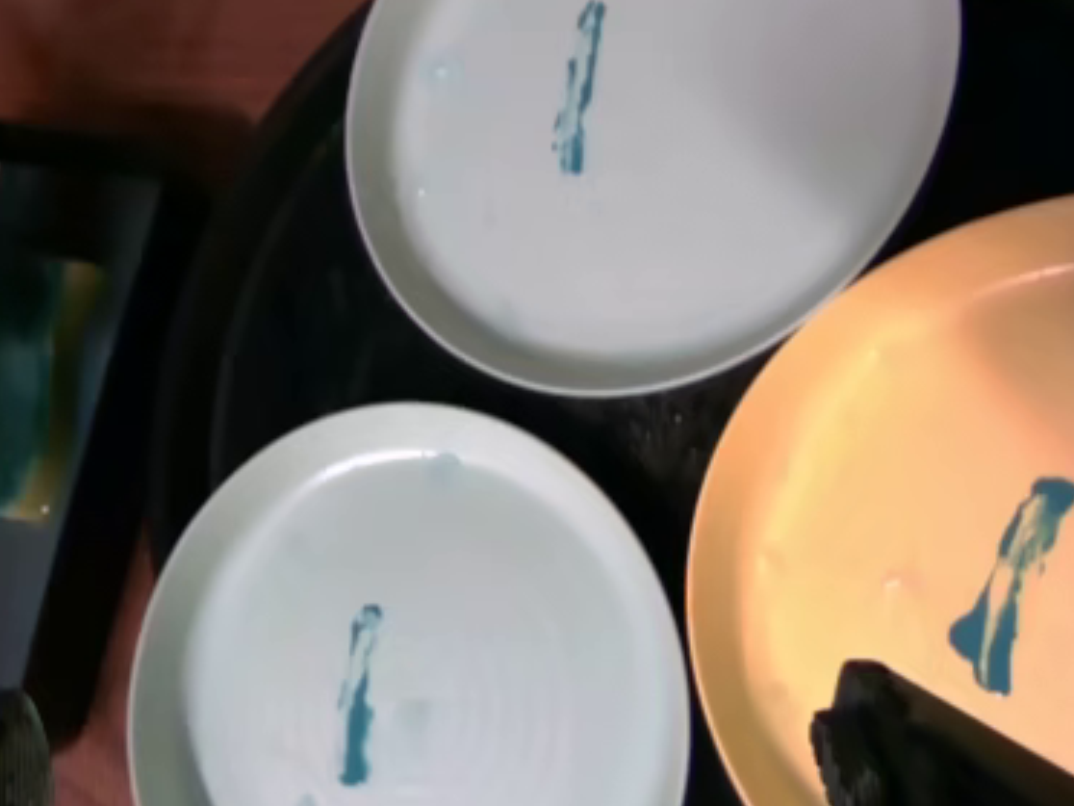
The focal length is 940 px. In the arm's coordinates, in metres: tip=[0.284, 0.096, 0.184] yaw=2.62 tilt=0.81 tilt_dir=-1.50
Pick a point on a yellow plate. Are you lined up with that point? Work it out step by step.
Yellow plate: at (1017, 512)
Going straight down, the gripper lands at: (755, 669)
Gap right in the image ≈ 0.062 m
Gap up in the image ≈ 0.038 m
Image right, in the arm's axes = (cos(yaw), sin(yaw)) = (cos(2.62), sin(2.62)) = (-0.867, 0.498)
Image up, in the arm's axes = (-sin(yaw), cos(yaw)) = (-0.498, -0.867)
Move = gap right × image right + gap up × image up = 0.062 × (-0.867, 0.498) + 0.038 × (-0.498, -0.867) = (-0.073, -0.002) m
New position = tip + move = (0.284, 0.096) + (-0.073, -0.002) = (0.211, 0.094) m
Length of the move = √((-0.073)² + (-0.002)²) = 0.073 m
Lined up (within 0.02 m)? 0.073 ≥ 0.02, so no
